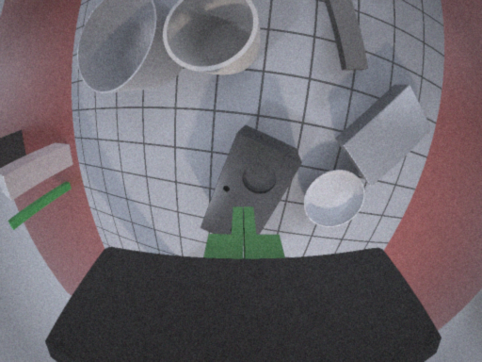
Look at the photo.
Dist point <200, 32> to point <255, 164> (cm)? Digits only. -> 15
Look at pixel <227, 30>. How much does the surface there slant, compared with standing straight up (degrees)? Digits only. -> 90
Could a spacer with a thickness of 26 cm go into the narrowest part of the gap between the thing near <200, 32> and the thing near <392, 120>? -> No.
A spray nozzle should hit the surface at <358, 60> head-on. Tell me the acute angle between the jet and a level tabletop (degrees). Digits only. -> 90
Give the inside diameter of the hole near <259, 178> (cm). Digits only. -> 3
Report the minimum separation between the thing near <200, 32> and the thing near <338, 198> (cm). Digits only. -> 14
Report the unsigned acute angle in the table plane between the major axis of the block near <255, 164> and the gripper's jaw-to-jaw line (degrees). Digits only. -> 68
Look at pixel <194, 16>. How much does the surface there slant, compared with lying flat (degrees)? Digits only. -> 87
